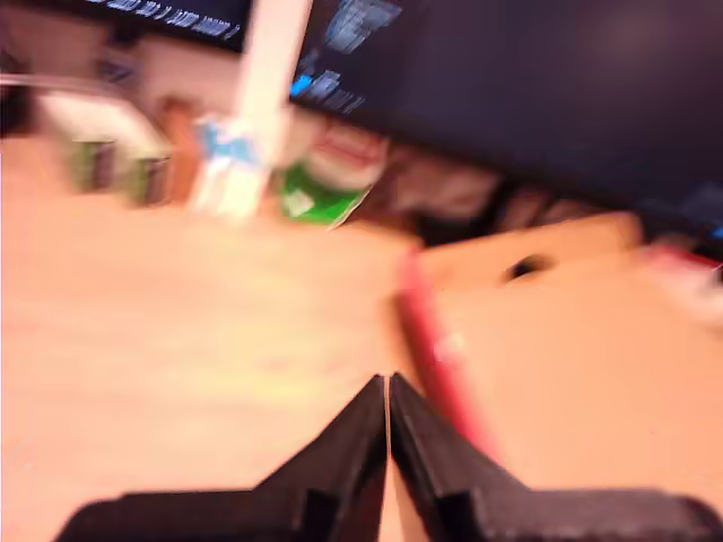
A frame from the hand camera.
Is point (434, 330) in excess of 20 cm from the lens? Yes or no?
yes
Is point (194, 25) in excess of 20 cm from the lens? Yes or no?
yes
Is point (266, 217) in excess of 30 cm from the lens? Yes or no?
yes
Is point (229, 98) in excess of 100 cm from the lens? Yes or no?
no
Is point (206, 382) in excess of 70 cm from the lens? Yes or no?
no
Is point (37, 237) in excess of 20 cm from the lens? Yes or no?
yes
